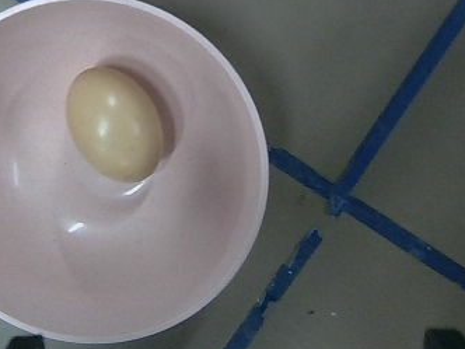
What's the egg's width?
~5.5 centimetres
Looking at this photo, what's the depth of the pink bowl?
~30.5 centimetres
